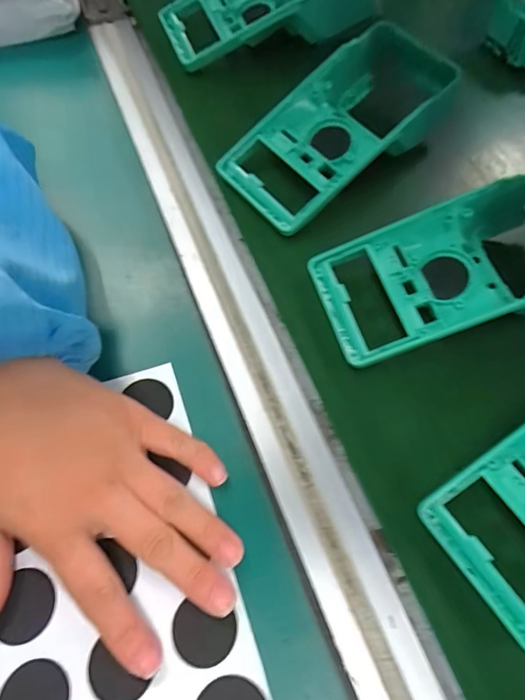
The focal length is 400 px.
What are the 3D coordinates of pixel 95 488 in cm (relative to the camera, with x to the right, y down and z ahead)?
(-7.4, 6.1, 17.8)

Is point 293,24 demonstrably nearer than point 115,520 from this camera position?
No

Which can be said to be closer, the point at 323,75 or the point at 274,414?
the point at 274,414

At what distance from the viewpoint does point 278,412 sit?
23.0cm

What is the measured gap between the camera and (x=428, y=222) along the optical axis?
262 mm

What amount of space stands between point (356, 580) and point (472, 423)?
0.116 metres

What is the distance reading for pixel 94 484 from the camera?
17.8cm

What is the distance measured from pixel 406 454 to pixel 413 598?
72 mm

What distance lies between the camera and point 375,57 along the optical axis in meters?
0.325

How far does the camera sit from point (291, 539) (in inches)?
8.01

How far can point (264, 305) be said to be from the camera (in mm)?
266

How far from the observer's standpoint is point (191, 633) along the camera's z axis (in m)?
0.183

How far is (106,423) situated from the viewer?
0.190 meters

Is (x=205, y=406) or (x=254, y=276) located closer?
(x=205, y=406)

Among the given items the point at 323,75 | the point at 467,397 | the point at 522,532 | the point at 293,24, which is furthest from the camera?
the point at 293,24

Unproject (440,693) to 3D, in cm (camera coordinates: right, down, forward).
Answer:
(8.2, 15.8, 18.5)

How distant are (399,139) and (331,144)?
48mm

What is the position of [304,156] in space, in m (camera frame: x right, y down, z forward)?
(0.031, -0.143, 0.299)

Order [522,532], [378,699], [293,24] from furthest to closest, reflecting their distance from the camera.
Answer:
[293,24] > [522,532] > [378,699]

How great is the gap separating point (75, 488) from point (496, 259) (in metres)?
0.318

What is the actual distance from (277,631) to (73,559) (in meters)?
0.099

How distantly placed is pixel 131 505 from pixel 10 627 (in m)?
0.077

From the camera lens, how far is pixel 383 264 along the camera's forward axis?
0.261 metres
